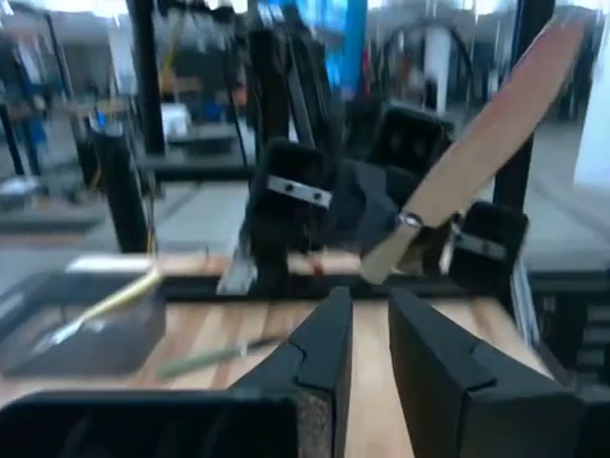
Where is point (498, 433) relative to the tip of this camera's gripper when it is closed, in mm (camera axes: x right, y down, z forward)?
(6, 5, -60)

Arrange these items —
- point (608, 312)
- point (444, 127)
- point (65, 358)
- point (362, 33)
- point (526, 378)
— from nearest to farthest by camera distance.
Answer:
point (526, 378)
point (444, 127)
point (65, 358)
point (608, 312)
point (362, 33)

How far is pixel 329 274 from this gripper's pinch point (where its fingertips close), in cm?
59.1

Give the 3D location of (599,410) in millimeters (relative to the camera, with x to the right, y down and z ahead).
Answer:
(25, 16, 33)

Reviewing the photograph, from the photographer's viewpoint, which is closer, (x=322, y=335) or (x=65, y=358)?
(x=322, y=335)

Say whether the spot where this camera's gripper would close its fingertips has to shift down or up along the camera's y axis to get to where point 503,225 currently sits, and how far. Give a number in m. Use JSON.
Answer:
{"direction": "up", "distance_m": 0.022}

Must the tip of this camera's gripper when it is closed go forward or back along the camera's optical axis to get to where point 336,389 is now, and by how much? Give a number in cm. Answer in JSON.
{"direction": "back", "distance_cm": 4.8}

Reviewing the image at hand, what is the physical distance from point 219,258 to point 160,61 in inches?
20.65

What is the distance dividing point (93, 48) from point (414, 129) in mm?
5350

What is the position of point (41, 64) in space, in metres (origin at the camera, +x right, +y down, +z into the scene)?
(-2.717, -1.701, 4.430)

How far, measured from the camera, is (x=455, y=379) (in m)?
0.061

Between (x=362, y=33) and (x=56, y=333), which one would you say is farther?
(x=362, y=33)

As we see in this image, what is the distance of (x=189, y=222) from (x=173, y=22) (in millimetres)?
2532

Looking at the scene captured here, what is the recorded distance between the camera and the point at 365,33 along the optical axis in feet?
4.318

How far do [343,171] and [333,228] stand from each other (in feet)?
0.118

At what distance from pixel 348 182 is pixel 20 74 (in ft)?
16.205

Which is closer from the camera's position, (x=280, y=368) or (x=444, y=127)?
(x=280, y=368)

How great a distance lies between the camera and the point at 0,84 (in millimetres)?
3984

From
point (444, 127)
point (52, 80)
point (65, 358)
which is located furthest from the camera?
point (52, 80)

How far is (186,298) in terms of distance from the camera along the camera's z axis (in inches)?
26.29

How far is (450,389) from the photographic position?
63 mm

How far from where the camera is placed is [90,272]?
2.321 ft

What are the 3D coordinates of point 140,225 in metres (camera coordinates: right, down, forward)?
(-0.765, -0.014, 1.977)

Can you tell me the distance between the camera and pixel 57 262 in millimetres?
2914

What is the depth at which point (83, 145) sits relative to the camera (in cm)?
436.5

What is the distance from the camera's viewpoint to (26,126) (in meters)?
4.302

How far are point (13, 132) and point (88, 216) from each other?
138.2cm
